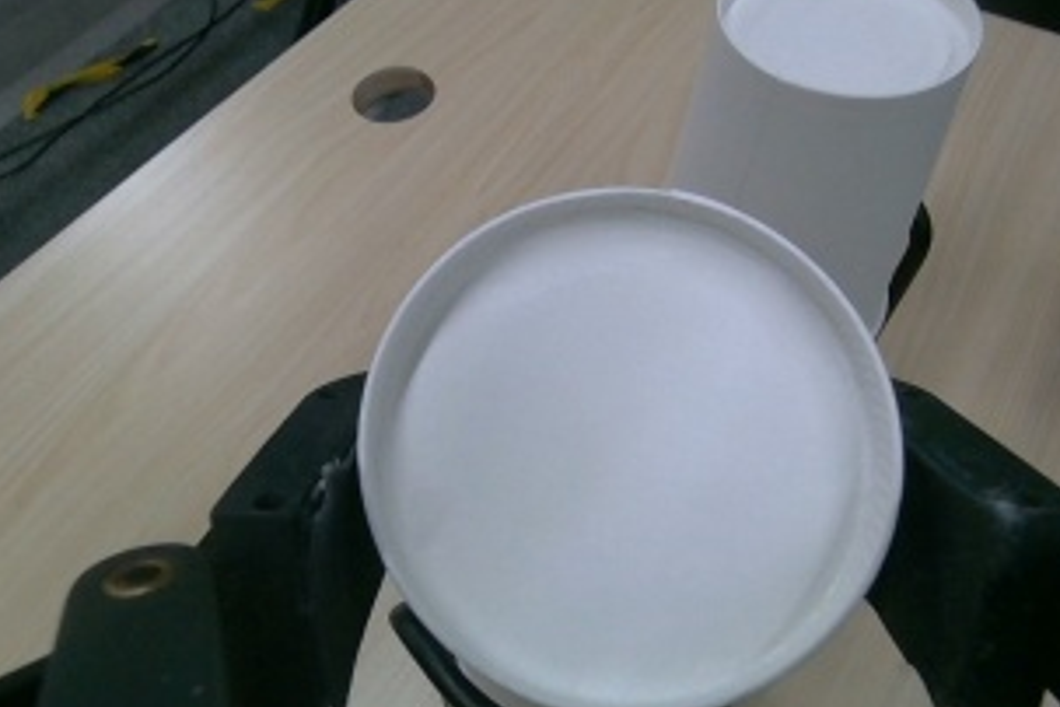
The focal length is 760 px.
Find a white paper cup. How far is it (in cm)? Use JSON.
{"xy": [841, 54], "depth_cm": 15.0}
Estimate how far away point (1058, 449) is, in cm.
31.5
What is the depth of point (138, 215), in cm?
40.3
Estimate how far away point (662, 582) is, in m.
0.077
